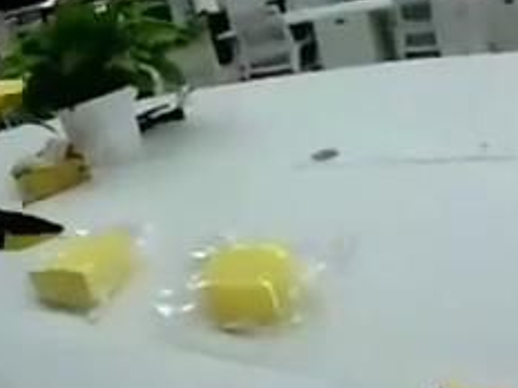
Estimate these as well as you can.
With fake shallow focus locked on the nearest part of the scene, which of the rounded yellow block at column 248, row 279 or the plant would look crisper?
the rounded yellow block

To widen the gap between the plant and the rounded yellow block at column 248, row 279 by moving only the rounded yellow block at column 248, row 279, should it be shoved left or right in the image?
right

From the camera's viewpoint, should the plant be moved right or left to close the sideways gap to the rounded yellow block at column 248, row 279?
right

Pulled directly away from the camera, would the plant lead the way ahead of the rounded yellow block at column 248, row 279?
yes

